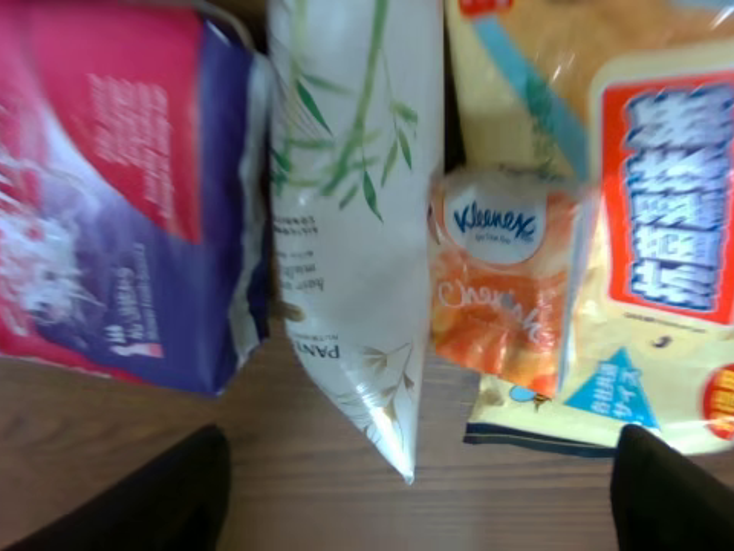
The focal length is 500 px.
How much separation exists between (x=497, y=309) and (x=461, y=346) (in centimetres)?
2.6

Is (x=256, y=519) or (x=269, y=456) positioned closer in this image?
(x=269, y=456)

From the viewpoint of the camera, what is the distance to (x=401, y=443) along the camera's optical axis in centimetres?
19.9

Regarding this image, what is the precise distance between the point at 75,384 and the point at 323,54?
0.826 ft

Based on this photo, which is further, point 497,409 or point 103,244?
point 497,409

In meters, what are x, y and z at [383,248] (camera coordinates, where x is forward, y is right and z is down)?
(0.169, 0.006, -0.009)

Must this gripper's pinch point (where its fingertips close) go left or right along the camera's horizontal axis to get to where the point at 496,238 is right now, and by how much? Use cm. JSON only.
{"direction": "right", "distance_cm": 3.2}

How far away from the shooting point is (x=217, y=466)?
0.088 metres

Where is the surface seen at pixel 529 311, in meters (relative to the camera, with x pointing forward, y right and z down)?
(0.157, 0.053, 0.012)

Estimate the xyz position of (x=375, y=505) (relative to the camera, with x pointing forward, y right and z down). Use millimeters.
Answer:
(308, 6, 143)

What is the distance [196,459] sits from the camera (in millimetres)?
80

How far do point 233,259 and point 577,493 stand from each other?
233 millimetres

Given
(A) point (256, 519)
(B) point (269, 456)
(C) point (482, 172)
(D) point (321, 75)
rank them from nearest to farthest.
1. (D) point (321, 75)
2. (C) point (482, 172)
3. (B) point (269, 456)
4. (A) point (256, 519)

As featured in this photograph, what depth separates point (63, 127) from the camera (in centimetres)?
14.9

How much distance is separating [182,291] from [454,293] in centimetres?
9.3

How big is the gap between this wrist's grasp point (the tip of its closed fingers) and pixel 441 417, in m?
0.173

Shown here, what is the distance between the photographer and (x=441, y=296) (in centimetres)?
18.1

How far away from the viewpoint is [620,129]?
0.142 metres

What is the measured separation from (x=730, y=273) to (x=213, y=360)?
0.179 m

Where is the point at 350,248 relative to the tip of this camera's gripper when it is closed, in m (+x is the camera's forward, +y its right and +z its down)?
(0.073, -0.013, -0.043)

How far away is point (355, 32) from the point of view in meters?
0.132

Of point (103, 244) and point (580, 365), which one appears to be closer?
point (103, 244)

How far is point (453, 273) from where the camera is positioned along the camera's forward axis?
0.172 meters

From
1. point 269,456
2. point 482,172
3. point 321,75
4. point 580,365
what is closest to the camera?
point 321,75

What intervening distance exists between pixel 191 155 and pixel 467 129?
0.295ft

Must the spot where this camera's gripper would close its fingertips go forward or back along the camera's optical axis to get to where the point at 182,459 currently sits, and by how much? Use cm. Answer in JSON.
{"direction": "back", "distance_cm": 1.7}

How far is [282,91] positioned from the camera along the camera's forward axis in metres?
0.143
